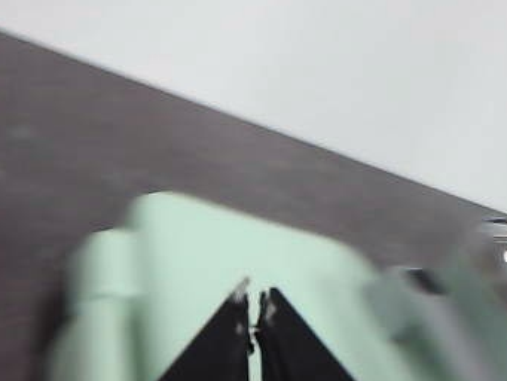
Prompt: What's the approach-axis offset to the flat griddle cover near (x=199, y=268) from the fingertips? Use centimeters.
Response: 19.5 cm.

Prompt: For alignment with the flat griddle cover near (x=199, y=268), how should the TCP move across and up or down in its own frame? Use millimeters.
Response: Left 29 mm; down 106 mm.

